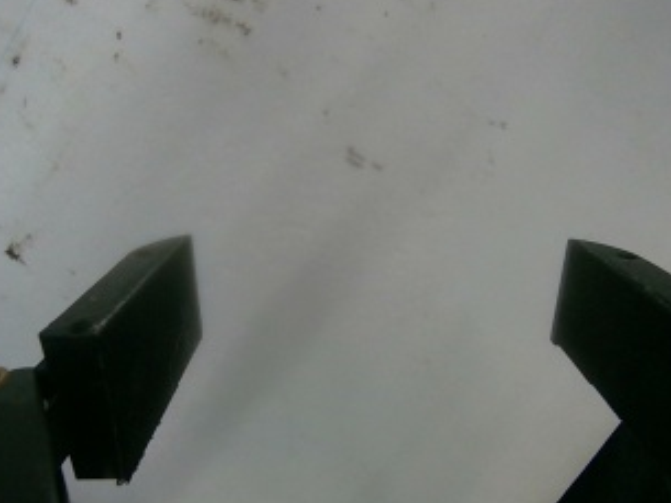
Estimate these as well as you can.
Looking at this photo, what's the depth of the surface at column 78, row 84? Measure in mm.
The surface at column 78, row 84 sits about 184 mm away.
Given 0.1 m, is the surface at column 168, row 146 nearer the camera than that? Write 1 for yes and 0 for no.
0
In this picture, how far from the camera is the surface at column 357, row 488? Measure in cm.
21.2 cm, roughly.
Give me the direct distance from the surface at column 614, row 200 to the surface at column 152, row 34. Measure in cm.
~19.7 cm
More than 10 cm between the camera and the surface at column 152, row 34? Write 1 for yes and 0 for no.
1
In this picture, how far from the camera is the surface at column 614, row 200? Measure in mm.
The depth is 197 mm.
